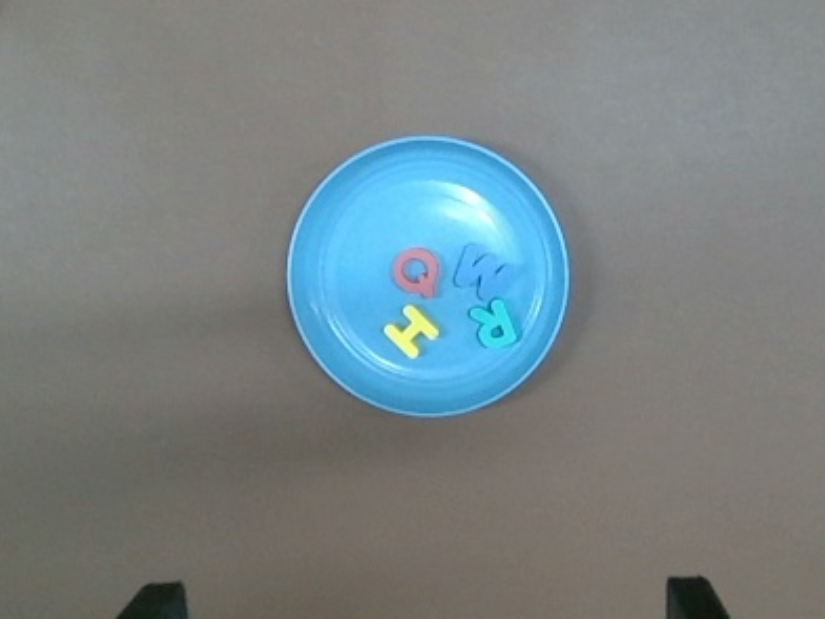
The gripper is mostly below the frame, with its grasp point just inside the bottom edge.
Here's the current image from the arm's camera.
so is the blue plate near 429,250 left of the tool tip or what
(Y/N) Y
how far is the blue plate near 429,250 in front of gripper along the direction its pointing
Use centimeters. 42.7 cm
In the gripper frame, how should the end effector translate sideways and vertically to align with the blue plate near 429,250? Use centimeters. 2.4 cm to the left and 4.2 cm up
